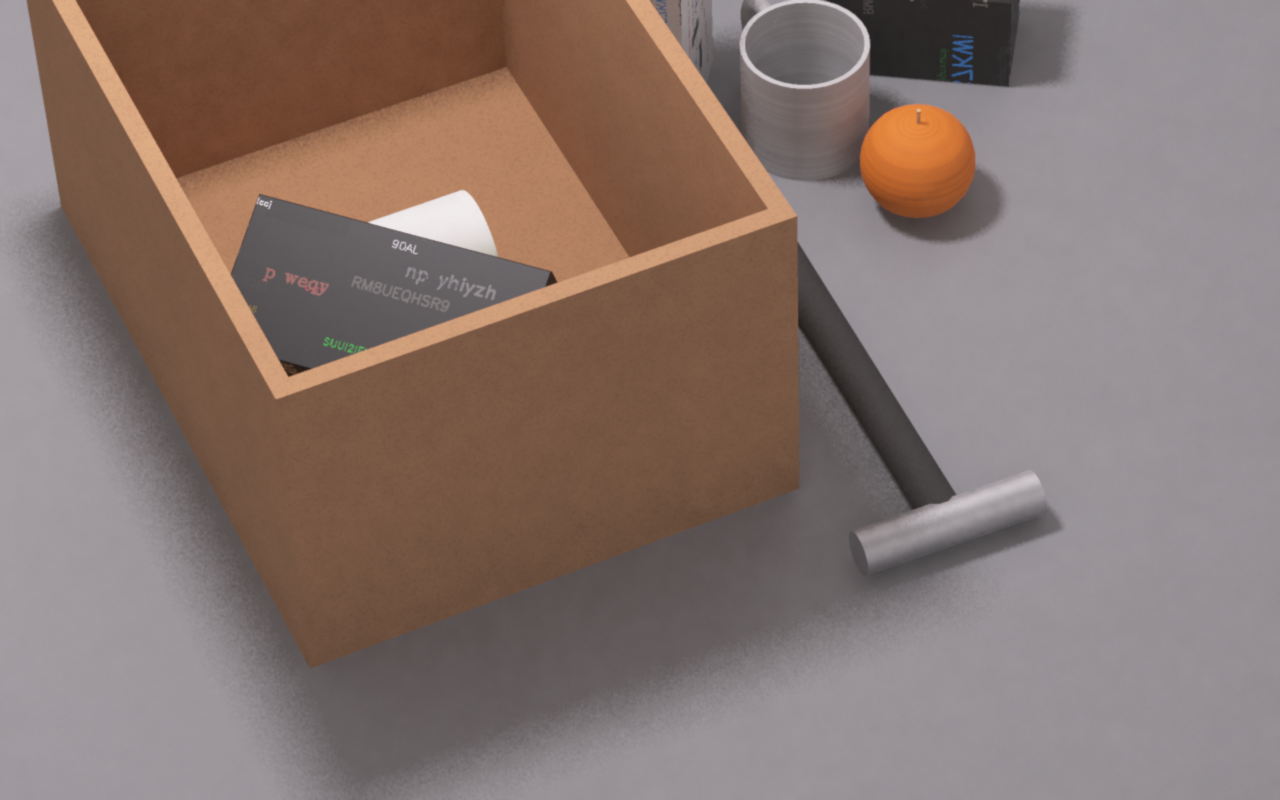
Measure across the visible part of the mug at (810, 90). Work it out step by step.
Physical size ~ 7.6 cm
Endpoints: (741, 90), (868, 90)
Apparent size = 868 - 741 = 127 px
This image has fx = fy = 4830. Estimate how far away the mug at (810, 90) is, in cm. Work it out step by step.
Depth = focal length * physical size / apparent size = 4830 * 7.6 / 127 = 289.0 cm
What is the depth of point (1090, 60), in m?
2.97
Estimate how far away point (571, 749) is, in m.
2.62
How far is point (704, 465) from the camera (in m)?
2.69
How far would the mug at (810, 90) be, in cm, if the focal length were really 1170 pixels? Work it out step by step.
Depth = focal length * physical size / apparent size = 1170 * 7.6 / 127 = 70.0 cm
